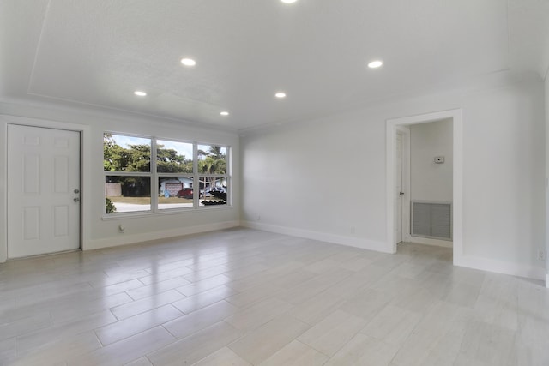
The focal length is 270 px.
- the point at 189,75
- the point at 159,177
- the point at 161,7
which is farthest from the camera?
the point at 159,177

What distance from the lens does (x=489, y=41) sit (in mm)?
2475

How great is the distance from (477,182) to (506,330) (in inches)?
84.3

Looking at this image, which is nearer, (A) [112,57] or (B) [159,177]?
(A) [112,57]

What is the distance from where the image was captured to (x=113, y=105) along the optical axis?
455 centimetres

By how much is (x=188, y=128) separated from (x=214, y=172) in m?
1.29

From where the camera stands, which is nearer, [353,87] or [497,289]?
[497,289]

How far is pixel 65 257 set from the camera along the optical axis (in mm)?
4262

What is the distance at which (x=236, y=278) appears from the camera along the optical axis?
3.31 m

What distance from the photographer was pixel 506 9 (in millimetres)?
1985

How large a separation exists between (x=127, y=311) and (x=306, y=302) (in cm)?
171

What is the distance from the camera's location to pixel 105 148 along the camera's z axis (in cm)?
503

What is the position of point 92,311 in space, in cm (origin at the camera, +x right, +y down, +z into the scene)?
(-170, 120, 249)

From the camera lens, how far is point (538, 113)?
326 centimetres

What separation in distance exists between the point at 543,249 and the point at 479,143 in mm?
1485

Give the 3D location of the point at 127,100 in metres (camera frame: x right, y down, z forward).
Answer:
(-2.36, -1.32, 4.27)

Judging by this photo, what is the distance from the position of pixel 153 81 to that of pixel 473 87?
4.27 meters

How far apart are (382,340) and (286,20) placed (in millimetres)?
2620

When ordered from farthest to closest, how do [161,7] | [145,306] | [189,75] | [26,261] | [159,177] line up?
[159,177]
[26,261]
[189,75]
[145,306]
[161,7]

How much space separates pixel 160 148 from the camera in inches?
227

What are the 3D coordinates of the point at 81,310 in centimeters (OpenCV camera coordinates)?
(-181, 120, 250)

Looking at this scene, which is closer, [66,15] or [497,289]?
[66,15]

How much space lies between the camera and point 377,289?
296 centimetres
